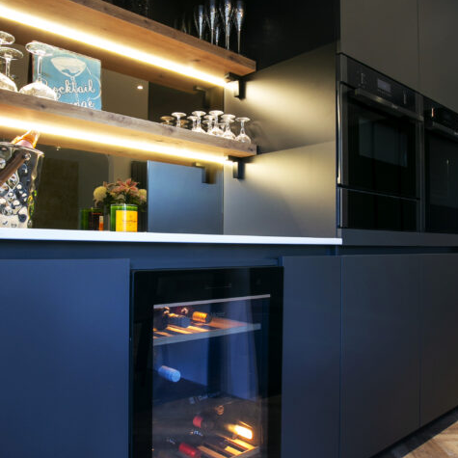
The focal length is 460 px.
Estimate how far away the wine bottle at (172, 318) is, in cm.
113.9
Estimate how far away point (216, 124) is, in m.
2.03
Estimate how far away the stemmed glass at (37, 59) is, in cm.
152.9
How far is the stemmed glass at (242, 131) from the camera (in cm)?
209.6
